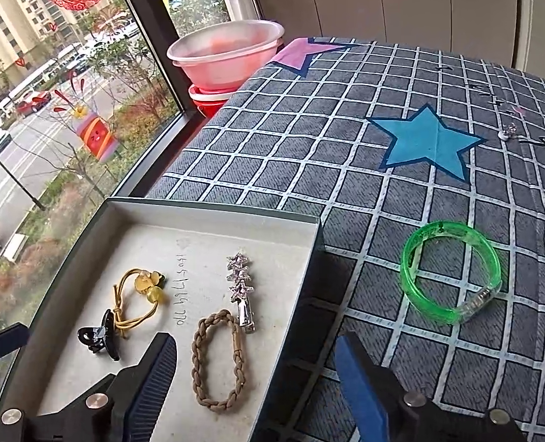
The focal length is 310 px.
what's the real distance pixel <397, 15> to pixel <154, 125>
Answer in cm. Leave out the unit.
108.6

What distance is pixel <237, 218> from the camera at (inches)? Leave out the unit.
9.2

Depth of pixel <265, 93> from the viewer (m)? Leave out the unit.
0.402

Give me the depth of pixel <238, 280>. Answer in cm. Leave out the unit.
21.1

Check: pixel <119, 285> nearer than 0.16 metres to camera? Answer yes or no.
No.

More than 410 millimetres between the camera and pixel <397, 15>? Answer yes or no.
Yes.

